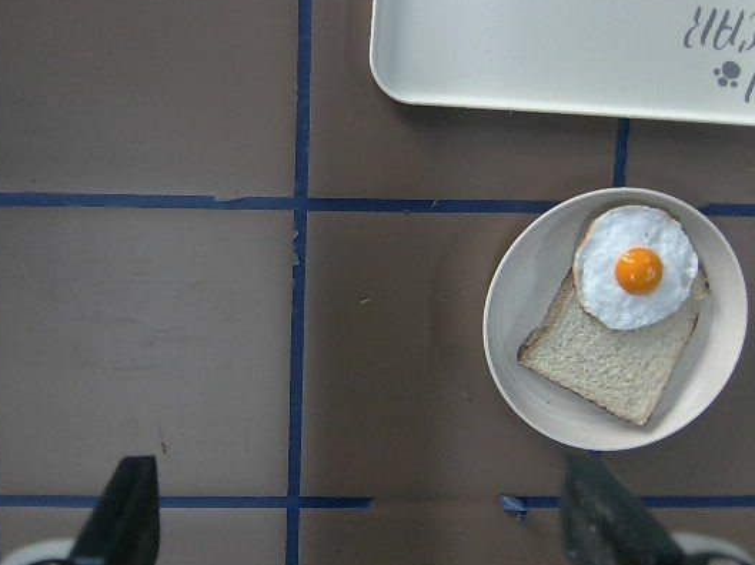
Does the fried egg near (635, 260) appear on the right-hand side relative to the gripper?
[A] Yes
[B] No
[A] Yes
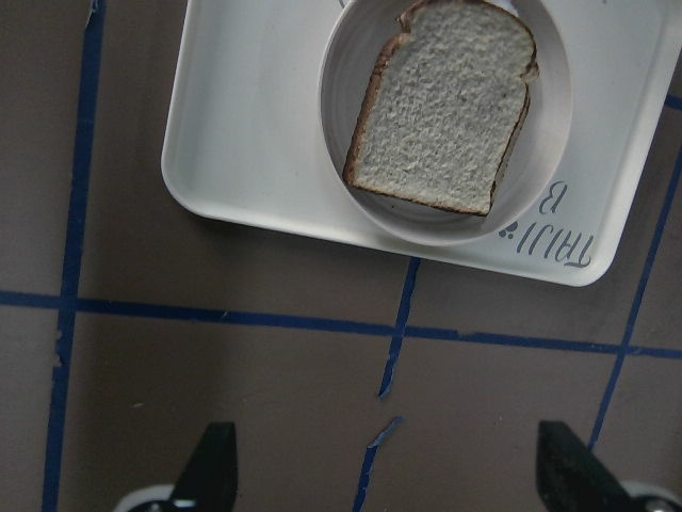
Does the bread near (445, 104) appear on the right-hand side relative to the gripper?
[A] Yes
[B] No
[A] Yes
